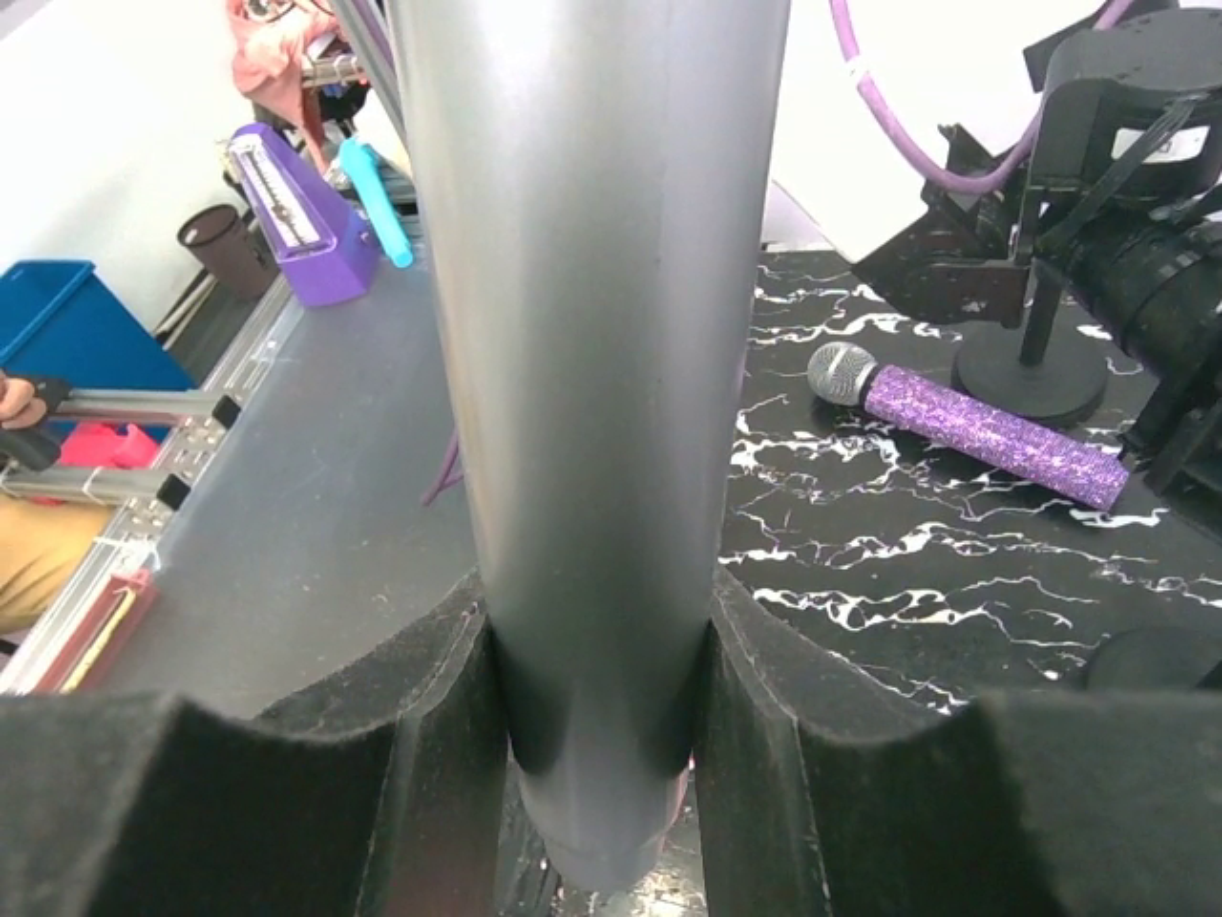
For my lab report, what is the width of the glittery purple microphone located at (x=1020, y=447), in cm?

3.9 centimetres

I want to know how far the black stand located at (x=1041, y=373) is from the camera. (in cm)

57.5 centimetres

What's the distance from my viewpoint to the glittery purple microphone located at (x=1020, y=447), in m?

0.524 metres

